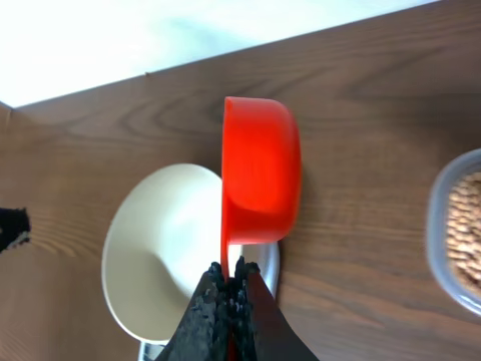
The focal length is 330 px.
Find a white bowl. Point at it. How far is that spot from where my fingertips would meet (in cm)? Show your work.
Where the fingertips would meet: pixel (220, 298), depth ≈ 9.5 cm
White bowl: pixel (162, 237), depth ≈ 38.5 cm
Forward = object depth - fingertip depth = 38.5 - 9.5 = 29.0 cm
Right of the fingertips ≈ -6.9 cm
Down from the fingertips ≈ 3.4 cm
Distance = sqrt(forward^2 + right^2 + down^2) = sqrt(29.0^2 + (-6.9)^2 + 3.4^2) = 30.0 cm
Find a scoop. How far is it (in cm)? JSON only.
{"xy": [261, 140], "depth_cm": 9.5}
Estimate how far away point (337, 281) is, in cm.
31.2
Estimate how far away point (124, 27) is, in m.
0.50
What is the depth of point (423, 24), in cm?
35.9
